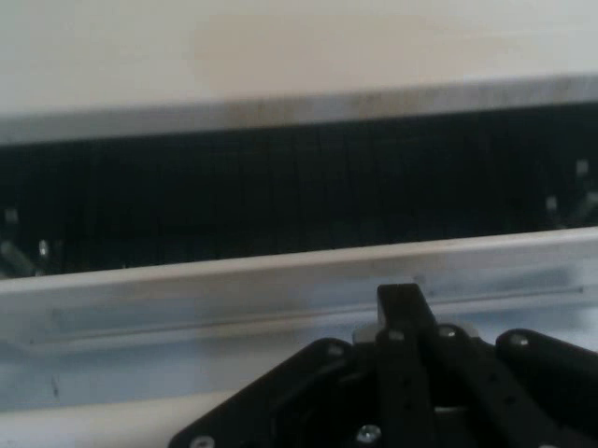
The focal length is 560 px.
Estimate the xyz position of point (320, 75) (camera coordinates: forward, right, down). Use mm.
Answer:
(194, 7, -51)

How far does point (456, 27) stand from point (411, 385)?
142 millimetres

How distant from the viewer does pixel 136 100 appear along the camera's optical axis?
194 millimetres

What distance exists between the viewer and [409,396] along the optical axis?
4.20 inches

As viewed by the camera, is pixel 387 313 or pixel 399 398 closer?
pixel 399 398

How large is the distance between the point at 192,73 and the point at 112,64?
0.03 m

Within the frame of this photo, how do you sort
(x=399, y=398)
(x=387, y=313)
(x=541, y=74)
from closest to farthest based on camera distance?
(x=399, y=398)
(x=387, y=313)
(x=541, y=74)

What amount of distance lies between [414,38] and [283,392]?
0.14 m

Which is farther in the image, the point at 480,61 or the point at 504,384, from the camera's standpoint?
the point at 480,61

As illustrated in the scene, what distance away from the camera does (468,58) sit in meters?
0.20

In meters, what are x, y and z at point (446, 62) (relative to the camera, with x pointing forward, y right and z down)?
(0.197, 0.051, -0.056)

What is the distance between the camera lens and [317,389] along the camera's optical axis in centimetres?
12.1

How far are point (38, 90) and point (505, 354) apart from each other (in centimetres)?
16.5

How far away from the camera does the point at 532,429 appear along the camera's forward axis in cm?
9.6

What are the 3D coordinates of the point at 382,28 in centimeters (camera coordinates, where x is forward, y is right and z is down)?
(20.3, 3.0, -7.0)

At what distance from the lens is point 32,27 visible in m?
0.20

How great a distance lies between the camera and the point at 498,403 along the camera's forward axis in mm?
104

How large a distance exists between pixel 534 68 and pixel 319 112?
7.7cm

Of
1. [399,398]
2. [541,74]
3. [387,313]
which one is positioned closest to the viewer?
[399,398]

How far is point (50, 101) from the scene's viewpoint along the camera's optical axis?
18.9cm

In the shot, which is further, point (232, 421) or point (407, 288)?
point (407, 288)

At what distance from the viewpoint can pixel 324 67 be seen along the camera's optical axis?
195 millimetres

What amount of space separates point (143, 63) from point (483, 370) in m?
0.15
